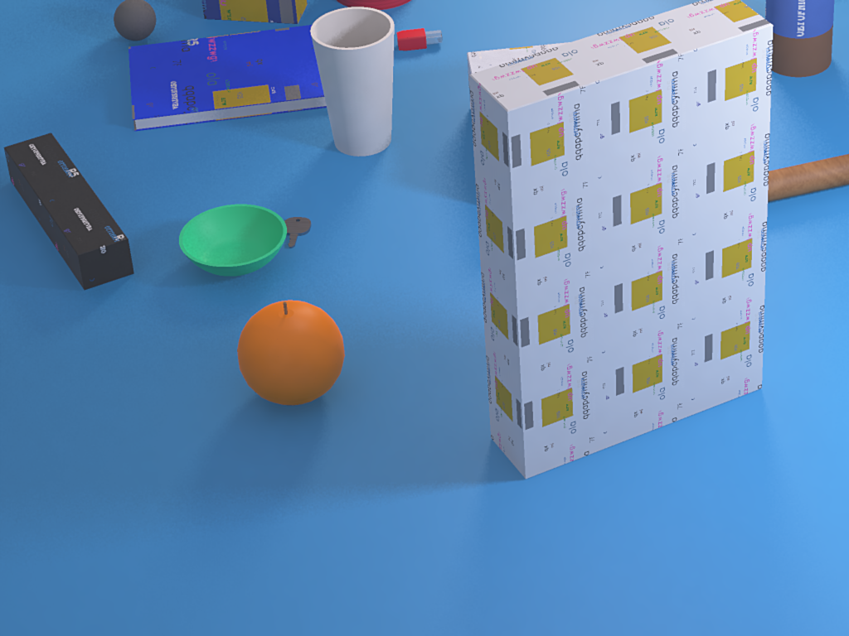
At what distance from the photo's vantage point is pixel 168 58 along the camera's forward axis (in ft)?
7.11

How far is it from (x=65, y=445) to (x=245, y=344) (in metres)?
0.15

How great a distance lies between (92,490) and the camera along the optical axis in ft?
5.60

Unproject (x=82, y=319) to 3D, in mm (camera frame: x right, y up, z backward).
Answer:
(-273, -1, -1875)

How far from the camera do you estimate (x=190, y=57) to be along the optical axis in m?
2.17

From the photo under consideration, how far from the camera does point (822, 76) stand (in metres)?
2.09

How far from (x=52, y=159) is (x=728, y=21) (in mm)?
676

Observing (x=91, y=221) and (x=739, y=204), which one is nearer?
(x=739, y=204)

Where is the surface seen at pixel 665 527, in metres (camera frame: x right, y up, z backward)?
(0.168, -0.146, -1.638)

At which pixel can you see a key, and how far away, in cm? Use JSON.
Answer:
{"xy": [297, 228], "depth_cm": 195.1}

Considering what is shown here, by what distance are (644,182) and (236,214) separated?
470 mm

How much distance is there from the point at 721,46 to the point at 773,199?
402mm

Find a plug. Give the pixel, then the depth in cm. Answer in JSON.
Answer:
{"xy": [417, 39], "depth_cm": 216.7}

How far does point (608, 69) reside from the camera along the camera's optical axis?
153.0 cm

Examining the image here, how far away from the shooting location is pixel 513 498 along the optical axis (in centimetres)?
167.2

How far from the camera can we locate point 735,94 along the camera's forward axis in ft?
5.19

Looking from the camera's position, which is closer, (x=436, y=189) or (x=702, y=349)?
(x=702, y=349)

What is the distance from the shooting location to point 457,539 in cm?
164.2

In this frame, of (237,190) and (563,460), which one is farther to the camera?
(237,190)
